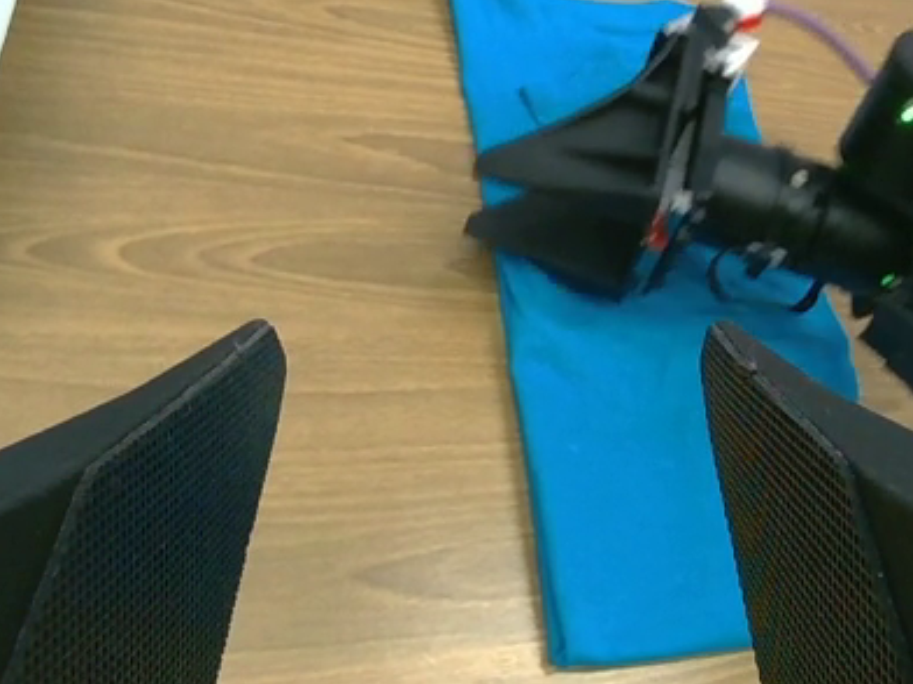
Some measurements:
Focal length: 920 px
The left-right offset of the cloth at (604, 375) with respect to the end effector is 4.5 cm right.
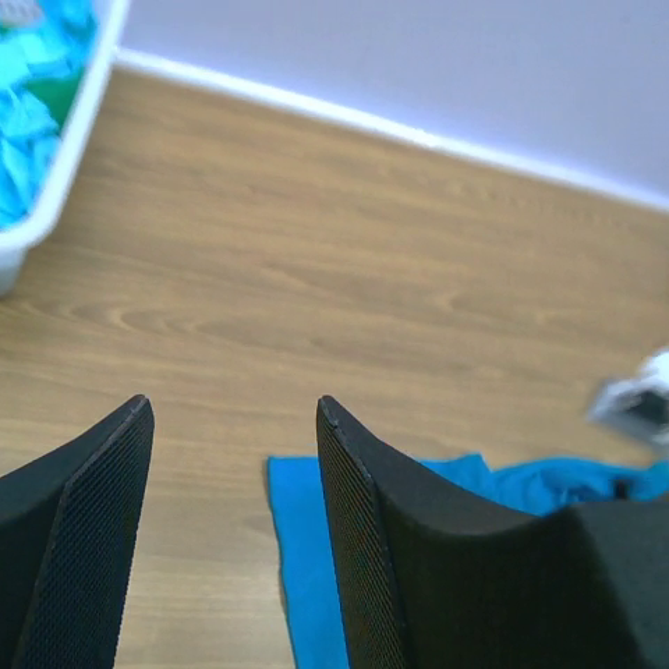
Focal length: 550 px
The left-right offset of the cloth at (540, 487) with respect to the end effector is 23.3 cm right.
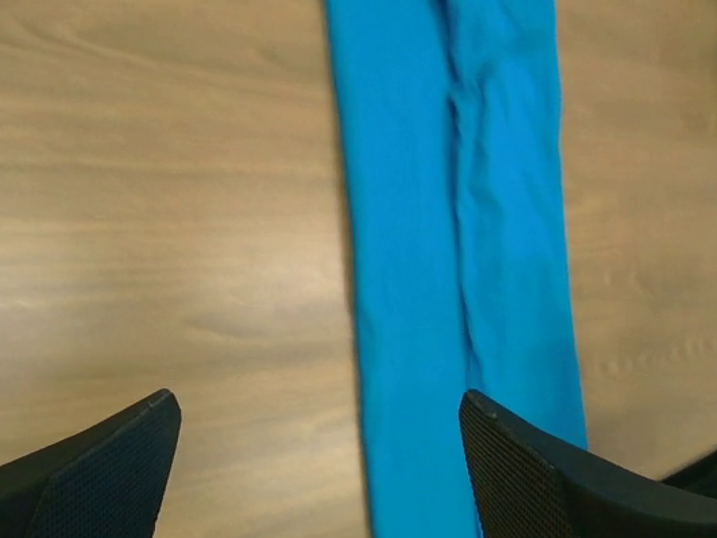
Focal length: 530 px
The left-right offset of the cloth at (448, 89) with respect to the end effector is 8.0 cm right.
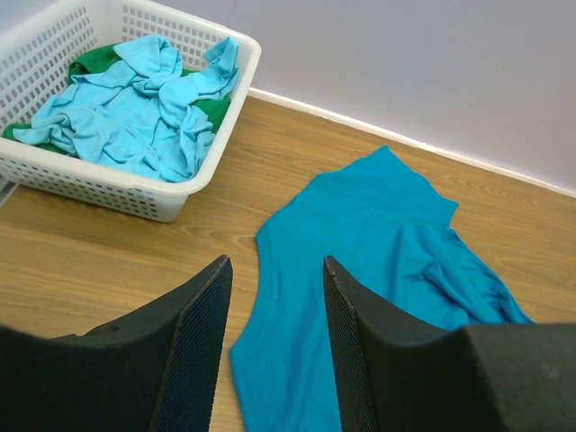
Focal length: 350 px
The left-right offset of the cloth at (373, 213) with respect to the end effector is 12.9 cm right.
